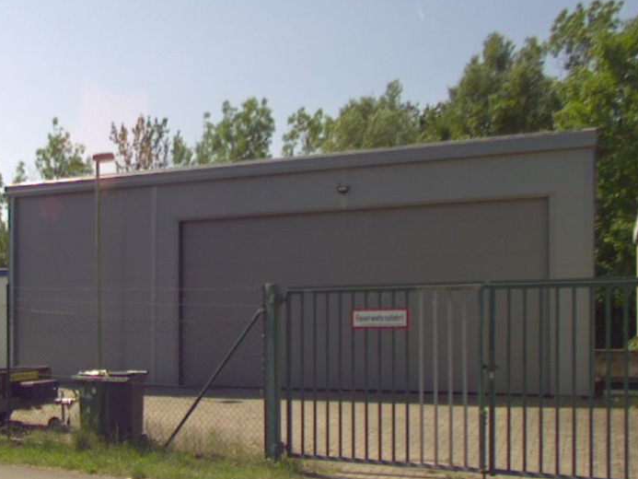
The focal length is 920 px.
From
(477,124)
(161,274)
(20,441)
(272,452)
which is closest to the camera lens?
(272,452)

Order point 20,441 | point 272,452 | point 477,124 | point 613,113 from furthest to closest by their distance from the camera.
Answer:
1. point 477,124
2. point 613,113
3. point 20,441
4. point 272,452

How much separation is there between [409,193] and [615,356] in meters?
9.41

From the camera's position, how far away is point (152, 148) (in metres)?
62.6

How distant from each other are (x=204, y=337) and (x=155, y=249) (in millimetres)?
2102

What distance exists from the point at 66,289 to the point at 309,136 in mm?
39524

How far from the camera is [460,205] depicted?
58.8ft

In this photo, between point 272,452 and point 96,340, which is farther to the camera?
point 96,340

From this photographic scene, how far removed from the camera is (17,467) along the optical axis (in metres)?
9.65

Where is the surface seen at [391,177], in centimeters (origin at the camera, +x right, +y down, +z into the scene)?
(126, -110, 1811)

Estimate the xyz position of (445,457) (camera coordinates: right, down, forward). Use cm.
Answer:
(140, 243, 1098)

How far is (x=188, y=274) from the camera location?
62.9ft

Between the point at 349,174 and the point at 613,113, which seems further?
the point at 613,113

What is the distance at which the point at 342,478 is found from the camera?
948 cm

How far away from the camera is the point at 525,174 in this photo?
1754cm

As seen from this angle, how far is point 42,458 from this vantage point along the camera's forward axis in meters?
10.1

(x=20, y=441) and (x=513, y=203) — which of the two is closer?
(x=20, y=441)

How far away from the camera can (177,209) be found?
19.2 metres

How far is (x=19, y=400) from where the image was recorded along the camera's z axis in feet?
39.4

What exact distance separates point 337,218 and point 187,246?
10.3 feet

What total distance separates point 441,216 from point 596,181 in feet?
8.37

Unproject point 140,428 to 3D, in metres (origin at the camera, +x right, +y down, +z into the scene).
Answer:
(-2.06, 2.15, 10.51)

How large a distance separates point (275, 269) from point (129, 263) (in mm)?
3187
